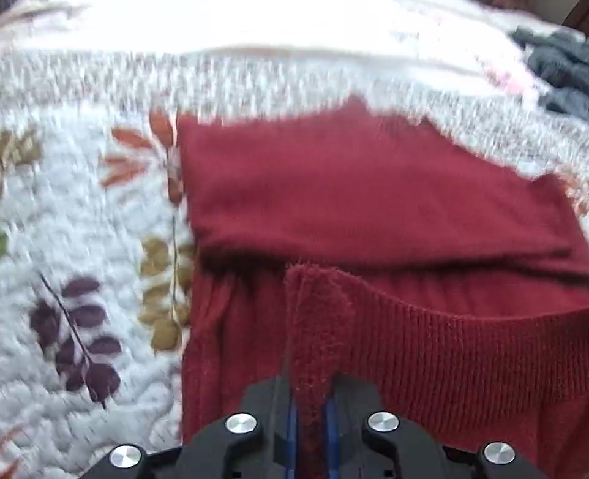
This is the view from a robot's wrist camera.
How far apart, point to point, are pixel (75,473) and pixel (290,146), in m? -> ~0.321m.
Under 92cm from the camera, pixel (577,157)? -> Yes.
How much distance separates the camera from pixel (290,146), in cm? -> ~35.6cm.
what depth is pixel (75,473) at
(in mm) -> ~151mm.
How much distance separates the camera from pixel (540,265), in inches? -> ~13.0in.
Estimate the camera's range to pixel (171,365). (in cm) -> ~20.6cm.
